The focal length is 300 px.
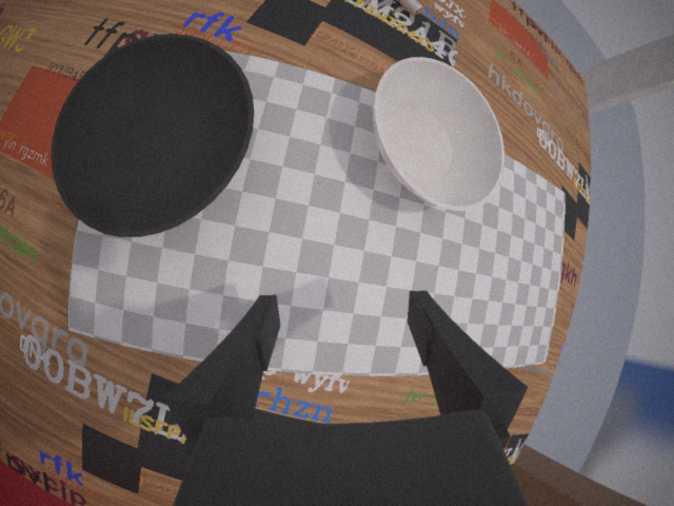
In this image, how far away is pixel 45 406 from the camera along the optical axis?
0.394 ft

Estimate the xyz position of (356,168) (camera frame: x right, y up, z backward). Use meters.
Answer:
(0.013, 0.057, -0.194)

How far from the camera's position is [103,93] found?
124mm

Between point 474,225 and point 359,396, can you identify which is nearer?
point 359,396

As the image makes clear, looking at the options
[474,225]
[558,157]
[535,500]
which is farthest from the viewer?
[535,500]

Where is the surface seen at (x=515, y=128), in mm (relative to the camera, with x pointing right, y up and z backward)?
(188, 131, -254)

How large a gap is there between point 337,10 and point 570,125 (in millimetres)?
349

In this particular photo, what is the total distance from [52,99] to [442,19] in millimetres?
358

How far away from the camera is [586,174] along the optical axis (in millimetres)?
312

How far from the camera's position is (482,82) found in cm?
24.0

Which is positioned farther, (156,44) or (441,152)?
(441,152)

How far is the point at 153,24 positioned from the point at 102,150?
0.108m

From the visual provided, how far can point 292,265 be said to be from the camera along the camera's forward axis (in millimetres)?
181

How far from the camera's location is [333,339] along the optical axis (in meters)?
0.189

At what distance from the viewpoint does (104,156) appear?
136 millimetres

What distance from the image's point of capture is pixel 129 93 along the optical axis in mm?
137

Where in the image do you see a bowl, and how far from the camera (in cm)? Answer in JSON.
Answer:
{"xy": [438, 134], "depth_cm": 21.2}

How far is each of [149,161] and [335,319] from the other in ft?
0.508
